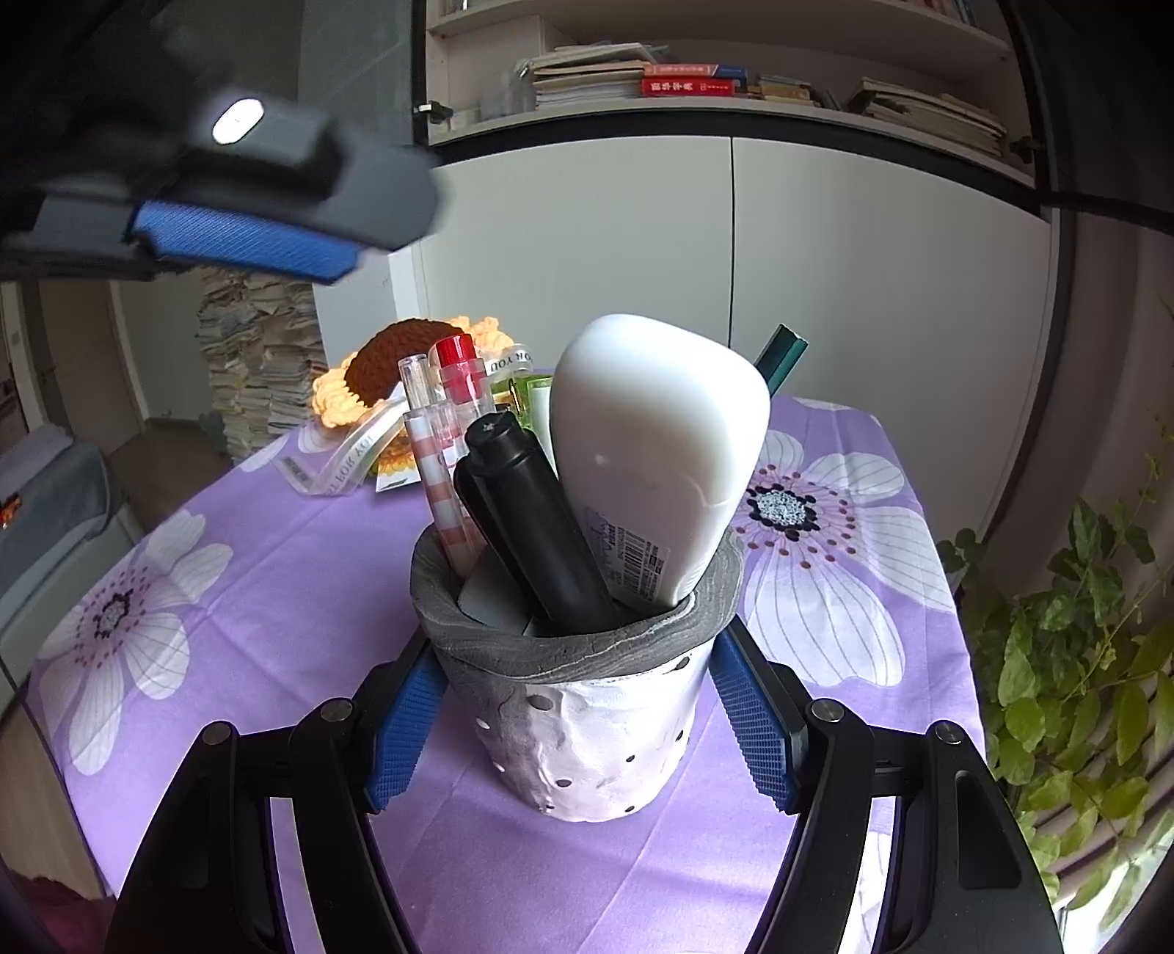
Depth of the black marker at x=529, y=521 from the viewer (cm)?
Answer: Approx. 6.5 cm
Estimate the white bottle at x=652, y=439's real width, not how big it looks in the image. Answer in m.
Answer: Approx. 0.026 m
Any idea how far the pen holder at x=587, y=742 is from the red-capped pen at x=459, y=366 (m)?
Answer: Approx. 0.083 m
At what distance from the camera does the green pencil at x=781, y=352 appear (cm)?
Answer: Approx. 7.7 cm
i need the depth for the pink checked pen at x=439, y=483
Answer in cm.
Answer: Approx. 8.8 cm
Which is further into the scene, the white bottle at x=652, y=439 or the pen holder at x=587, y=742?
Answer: The pen holder
